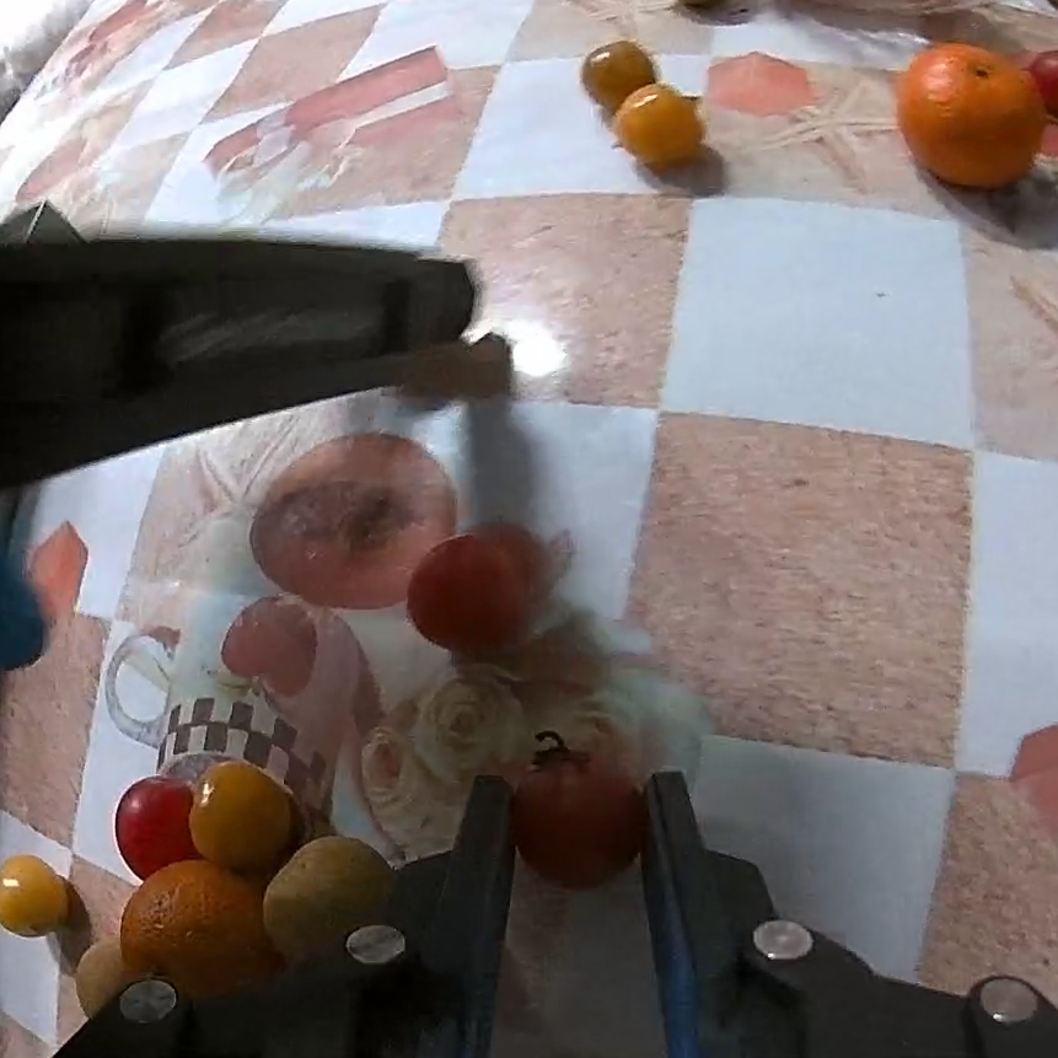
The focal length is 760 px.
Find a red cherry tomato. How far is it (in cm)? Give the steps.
Location: (574, 811)
Edge pixels: (546, 877), (607, 762)
Size in pixels = √((607 − 546)² + (877 − 762)²) = 130 px
True size ≈ 2.1 cm
Depth = focal length × true size / size in pixels = 760 × 2.1 / 130 = 12.3 cm
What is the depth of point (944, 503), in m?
0.134
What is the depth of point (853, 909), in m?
0.120
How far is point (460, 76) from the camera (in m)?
0.196
